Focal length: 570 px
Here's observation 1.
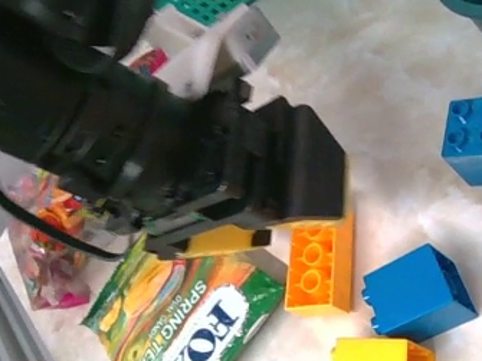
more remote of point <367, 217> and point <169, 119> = point <367, 217>
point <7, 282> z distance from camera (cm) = 63.4
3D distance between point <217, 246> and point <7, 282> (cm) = 41.5
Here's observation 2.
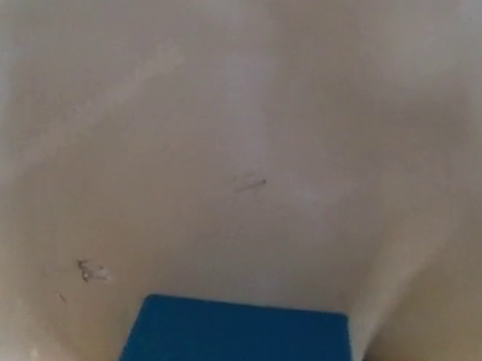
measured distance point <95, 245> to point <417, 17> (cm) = 5.5
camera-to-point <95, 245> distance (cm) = 8.6
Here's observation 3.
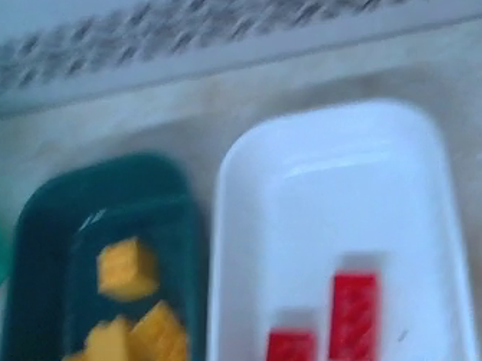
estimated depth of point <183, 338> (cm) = 42.9
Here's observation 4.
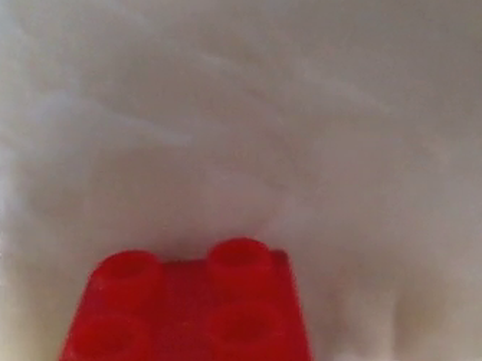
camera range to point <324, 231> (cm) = 8.9
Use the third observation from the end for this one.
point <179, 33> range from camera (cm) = 7.2
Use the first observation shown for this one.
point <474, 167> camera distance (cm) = 28.0
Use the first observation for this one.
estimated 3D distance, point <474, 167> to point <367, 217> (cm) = 7.7
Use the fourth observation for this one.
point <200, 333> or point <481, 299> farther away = point <481, 299>
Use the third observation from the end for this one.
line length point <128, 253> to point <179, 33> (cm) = 3.4
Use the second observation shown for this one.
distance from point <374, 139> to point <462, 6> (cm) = 1.9
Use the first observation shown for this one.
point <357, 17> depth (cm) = 41.6
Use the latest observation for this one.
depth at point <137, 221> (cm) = 8.7
